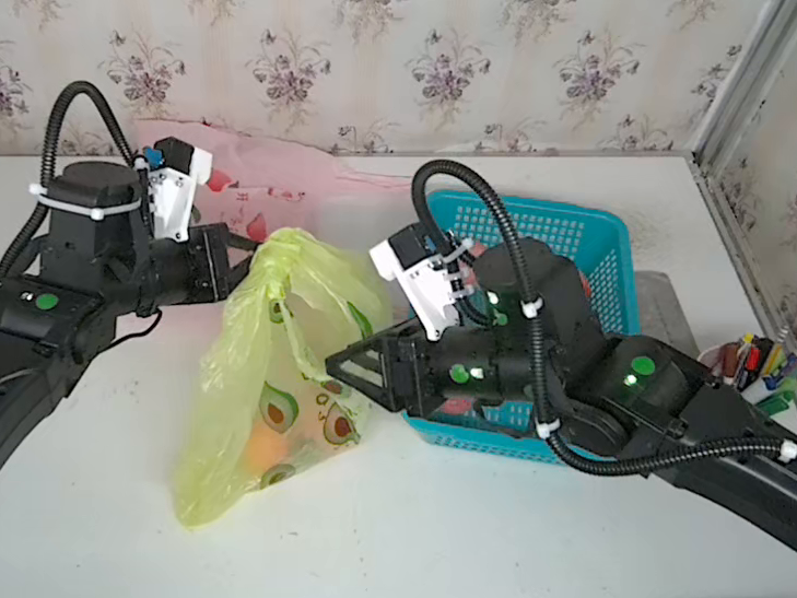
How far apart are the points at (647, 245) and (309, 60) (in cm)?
54.2
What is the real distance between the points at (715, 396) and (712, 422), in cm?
2.1
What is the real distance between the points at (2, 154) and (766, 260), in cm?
114.3
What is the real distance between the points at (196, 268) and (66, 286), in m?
0.12
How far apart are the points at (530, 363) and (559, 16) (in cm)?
70.9
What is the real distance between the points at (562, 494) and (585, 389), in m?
0.41
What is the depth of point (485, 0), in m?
1.08
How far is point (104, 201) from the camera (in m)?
0.59
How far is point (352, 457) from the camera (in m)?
0.90
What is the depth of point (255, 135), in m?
1.22
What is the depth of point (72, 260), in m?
0.59
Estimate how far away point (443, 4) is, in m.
1.08
